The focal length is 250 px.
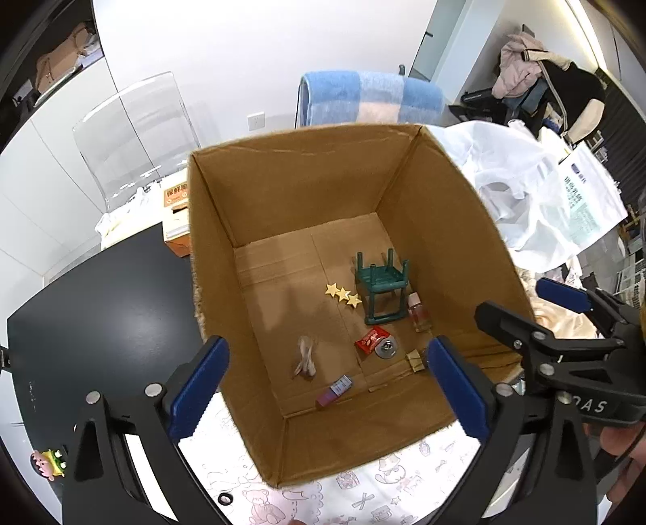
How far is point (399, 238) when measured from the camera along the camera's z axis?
0.396m

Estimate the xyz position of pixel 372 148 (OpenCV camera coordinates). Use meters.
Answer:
(0.053, -0.145, 0.277)

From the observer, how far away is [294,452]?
17.3 centimetres

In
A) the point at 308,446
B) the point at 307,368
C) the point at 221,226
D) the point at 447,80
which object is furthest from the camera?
the point at 447,80

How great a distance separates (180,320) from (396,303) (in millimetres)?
349

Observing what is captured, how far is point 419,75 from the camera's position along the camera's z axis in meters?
2.202

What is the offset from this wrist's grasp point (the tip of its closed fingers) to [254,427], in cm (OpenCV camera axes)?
(-5.4, 8.3, 1.9)

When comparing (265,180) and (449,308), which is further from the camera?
(449,308)

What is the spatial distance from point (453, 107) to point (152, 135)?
260.3cm

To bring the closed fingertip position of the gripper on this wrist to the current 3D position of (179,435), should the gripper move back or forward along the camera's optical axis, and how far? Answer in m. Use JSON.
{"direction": "back", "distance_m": 0.070}

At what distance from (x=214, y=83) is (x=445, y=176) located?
3.288 ft

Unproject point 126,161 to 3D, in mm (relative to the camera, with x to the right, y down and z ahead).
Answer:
(-920, -479, 772)

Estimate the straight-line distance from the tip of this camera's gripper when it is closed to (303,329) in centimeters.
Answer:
23.0

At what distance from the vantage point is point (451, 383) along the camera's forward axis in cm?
8.5

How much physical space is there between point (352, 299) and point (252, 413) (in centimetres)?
23.2

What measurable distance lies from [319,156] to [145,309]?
36.8cm

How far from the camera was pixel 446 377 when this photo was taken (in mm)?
90

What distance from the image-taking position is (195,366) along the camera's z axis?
0.085 metres

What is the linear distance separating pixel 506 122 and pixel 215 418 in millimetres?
2605

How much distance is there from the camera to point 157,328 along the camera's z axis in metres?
0.328

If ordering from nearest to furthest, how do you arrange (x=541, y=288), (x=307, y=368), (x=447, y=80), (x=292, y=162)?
1. (x=541, y=288)
2. (x=292, y=162)
3. (x=307, y=368)
4. (x=447, y=80)

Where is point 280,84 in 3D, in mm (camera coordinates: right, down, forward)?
(-220, -823, 888)

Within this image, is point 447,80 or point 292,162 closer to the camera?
point 292,162

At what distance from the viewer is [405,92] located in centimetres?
52.0

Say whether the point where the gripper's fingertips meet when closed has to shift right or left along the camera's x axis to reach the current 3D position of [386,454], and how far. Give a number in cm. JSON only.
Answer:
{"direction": "right", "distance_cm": 4.0}

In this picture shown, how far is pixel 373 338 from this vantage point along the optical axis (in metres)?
0.346

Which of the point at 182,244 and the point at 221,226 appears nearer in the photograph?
the point at 221,226
